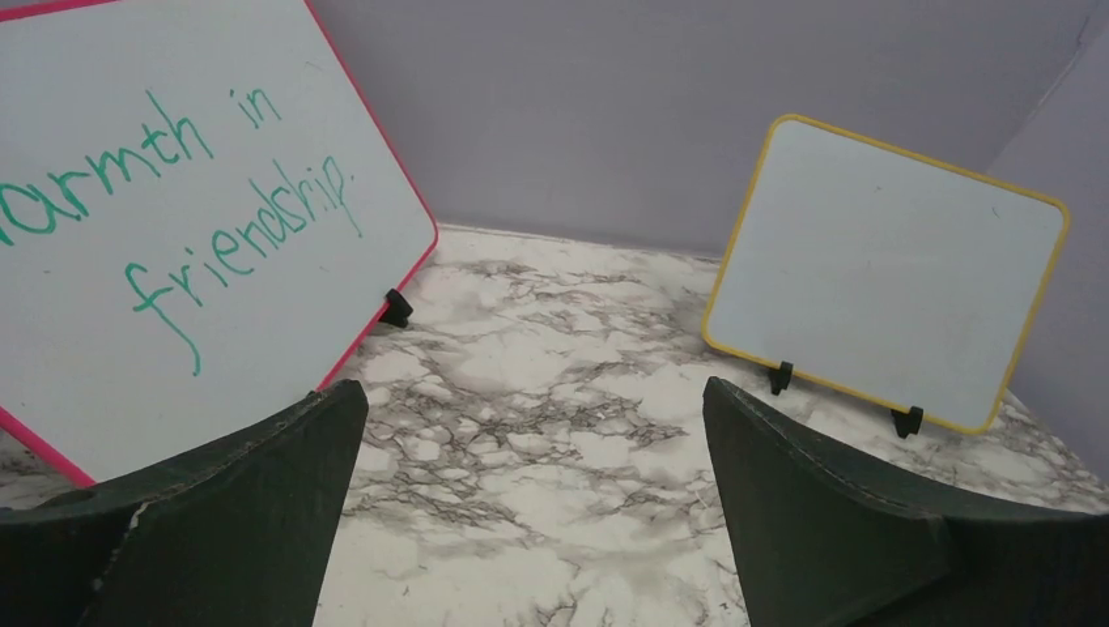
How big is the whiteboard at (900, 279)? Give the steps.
Physical span ≈ 34.8 cm
Edge pixels: (736, 224), (1030, 323)
Span in the image = sqrt((1030 - 736)^2 + (323 - 224)^2) = 310 px
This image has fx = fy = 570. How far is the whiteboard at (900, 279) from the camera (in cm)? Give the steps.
Distance = focal length * physical span / span in the image = 570 * 34.8 / 310 = 64.0 cm
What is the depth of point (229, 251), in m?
0.410
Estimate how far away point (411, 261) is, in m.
0.599
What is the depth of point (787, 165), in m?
0.632
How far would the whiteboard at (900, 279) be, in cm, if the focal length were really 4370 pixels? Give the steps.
Distance = focal length * physical span / span in the image = 4370 * 34.8 / 310 = 490.6 cm
